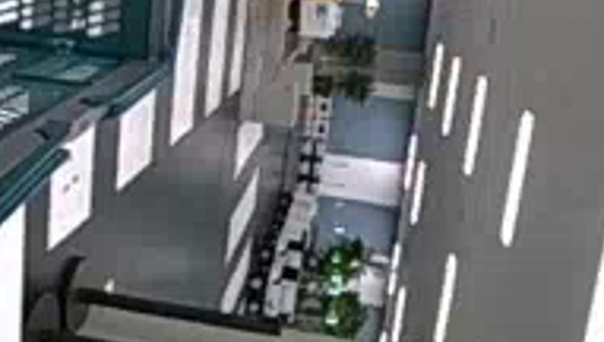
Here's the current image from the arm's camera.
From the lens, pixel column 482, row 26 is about 349.0 inches away.
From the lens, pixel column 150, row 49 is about 19.1 inches away.
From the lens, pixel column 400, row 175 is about 507.9 inches away.
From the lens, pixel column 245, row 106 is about 265.7 inches away.
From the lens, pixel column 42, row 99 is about 14.6 inches away.
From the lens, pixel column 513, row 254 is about 251.5 inches away.
